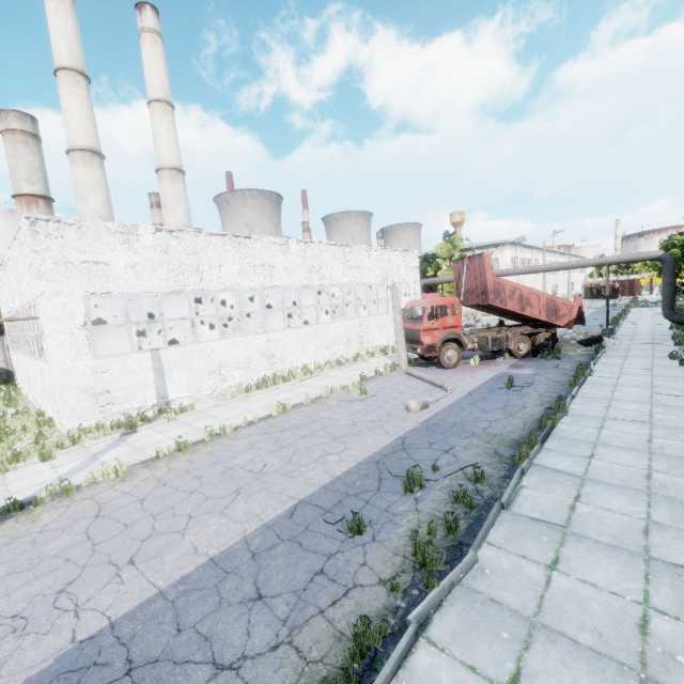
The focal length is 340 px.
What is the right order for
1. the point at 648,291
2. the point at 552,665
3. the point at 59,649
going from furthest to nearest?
the point at 648,291 > the point at 59,649 > the point at 552,665

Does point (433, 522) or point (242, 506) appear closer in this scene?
point (433, 522)

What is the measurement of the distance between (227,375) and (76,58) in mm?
31311

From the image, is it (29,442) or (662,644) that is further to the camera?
(29,442)

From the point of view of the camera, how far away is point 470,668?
373cm

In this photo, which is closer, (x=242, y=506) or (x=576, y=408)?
(x=242, y=506)

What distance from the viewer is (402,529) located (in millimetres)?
6039

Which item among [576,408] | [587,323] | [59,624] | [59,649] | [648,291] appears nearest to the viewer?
[59,649]

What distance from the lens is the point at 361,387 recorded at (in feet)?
52.5

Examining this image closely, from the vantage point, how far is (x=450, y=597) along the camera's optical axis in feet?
15.1

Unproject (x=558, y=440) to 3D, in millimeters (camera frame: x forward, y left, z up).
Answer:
(8836, -5591, -2554)

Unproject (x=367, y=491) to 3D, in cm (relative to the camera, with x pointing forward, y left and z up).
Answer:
(735, -54, -320)

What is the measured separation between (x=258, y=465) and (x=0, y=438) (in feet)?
35.3

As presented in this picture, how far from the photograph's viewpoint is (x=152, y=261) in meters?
14.6

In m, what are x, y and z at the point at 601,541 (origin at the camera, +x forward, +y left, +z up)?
(5.35, -4.06, -3.12)

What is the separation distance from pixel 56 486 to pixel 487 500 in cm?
999

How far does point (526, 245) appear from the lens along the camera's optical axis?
52.3 m

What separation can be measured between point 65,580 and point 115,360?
978 cm

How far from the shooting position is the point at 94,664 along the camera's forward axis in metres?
4.16

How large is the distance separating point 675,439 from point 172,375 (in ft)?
56.3

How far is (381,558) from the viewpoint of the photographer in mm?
5418

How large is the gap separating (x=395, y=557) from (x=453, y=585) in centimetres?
97

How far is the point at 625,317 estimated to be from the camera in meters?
32.2
